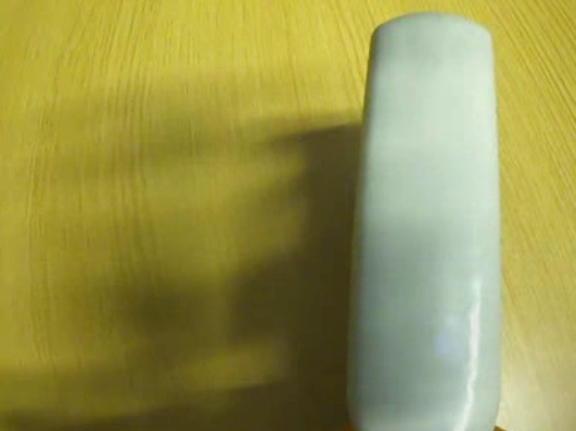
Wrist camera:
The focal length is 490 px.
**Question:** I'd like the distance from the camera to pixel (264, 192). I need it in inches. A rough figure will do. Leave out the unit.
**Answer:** 7

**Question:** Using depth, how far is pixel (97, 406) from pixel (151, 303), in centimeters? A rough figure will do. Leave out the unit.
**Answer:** 5

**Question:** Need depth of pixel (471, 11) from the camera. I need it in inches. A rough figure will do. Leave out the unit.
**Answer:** 8

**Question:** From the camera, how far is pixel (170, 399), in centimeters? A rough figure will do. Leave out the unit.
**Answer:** 16

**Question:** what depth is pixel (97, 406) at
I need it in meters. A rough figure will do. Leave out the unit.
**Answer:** 0.16

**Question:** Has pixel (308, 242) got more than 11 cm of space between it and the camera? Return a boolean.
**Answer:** true

